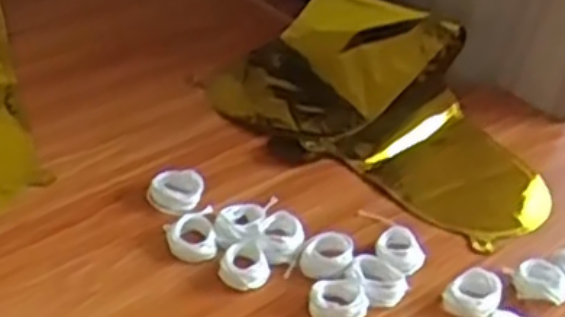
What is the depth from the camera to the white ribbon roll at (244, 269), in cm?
50.5
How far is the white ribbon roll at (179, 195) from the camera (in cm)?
55.1
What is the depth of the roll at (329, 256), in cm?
51.7
